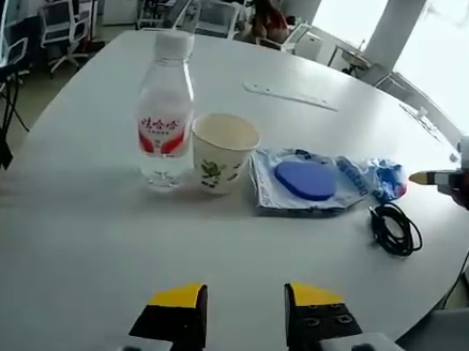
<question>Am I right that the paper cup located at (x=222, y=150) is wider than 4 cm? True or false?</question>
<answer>True.</answer>
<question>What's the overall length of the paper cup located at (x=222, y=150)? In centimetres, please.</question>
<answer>9.5</answer>
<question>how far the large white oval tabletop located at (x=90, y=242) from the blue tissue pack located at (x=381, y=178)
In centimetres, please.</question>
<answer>48.2</answer>
